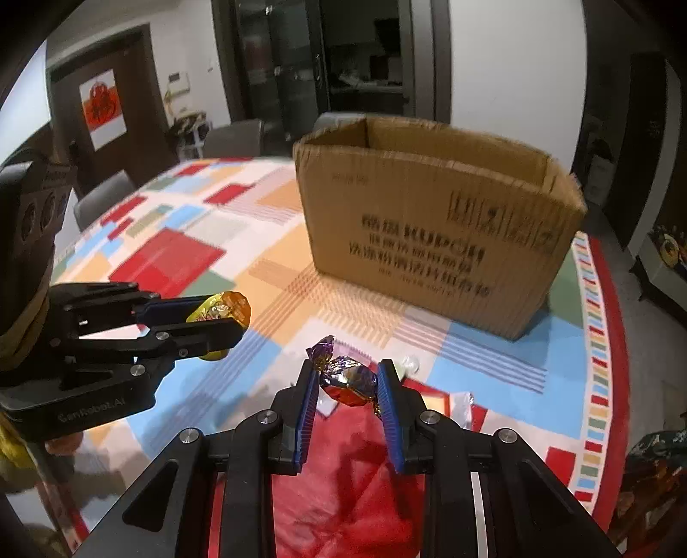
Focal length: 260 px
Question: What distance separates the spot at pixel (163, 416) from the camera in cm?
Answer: 19.3 centimetres

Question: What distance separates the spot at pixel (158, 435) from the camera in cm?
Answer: 17.8 centimetres

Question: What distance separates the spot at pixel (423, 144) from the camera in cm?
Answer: 26.6 centimetres

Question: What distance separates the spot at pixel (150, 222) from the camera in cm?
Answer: 49.9 centimetres

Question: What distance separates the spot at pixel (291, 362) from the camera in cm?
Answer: 23.2 centimetres

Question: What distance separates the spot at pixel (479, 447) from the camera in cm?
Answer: 6.5 centimetres

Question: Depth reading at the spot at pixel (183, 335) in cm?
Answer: 11.5 centimetres

